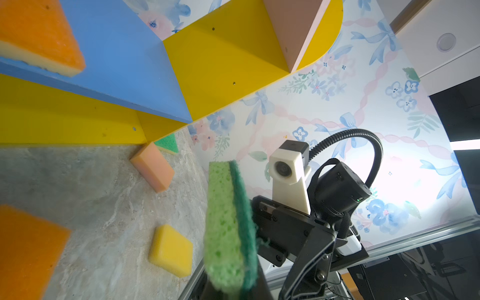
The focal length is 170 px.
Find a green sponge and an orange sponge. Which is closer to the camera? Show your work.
Green sponge: at (165, 144), depth ≈ 50.3 cm
Orange sponge: at (149, 160), depth ≈ 39.1 cm
Compare the depths: 39.1 < 50.3
Answer: orange sponge
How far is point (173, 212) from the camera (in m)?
0.451
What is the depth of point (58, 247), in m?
0.194
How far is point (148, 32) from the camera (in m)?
0.355
